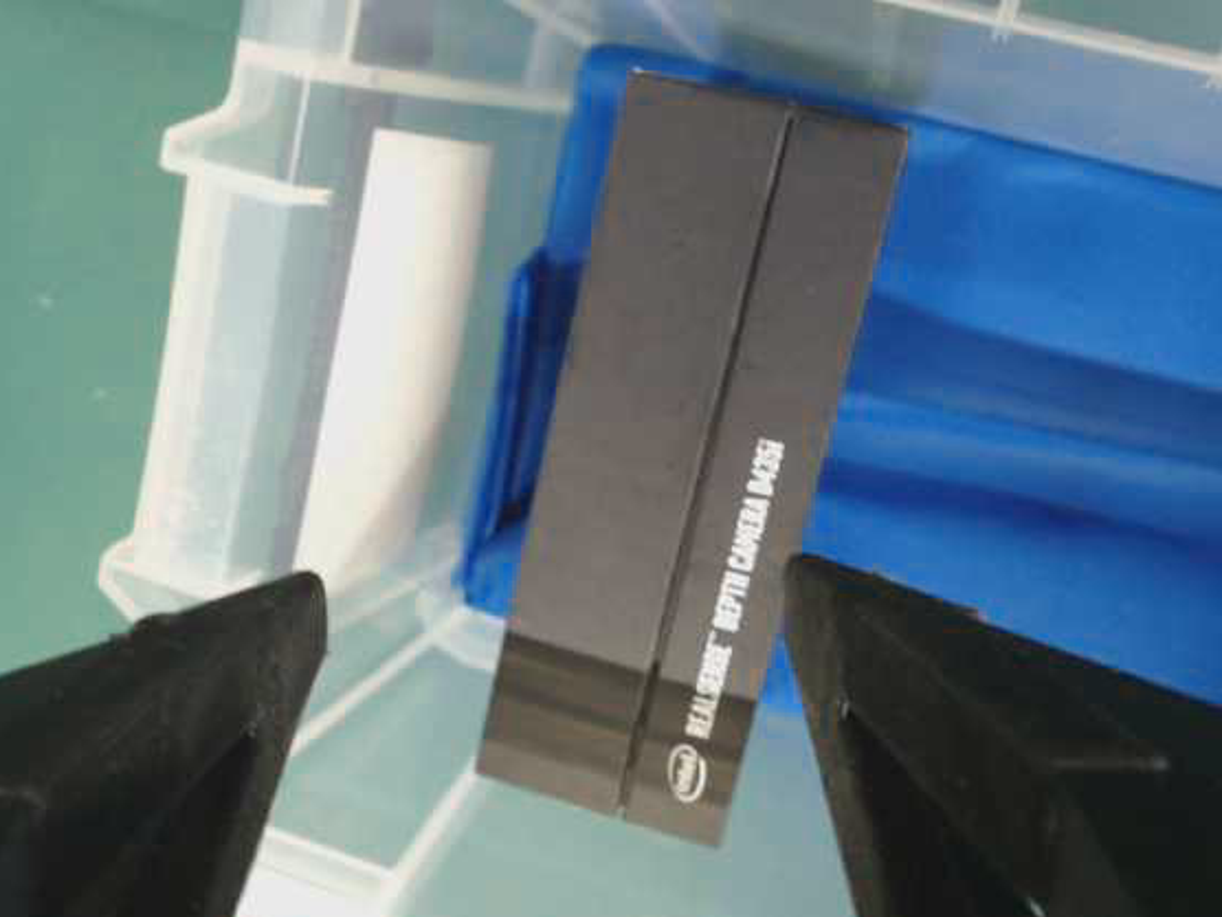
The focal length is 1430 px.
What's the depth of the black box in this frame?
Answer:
0.255 metres
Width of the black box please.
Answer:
0.051 metres
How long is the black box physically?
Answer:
0.138 metres
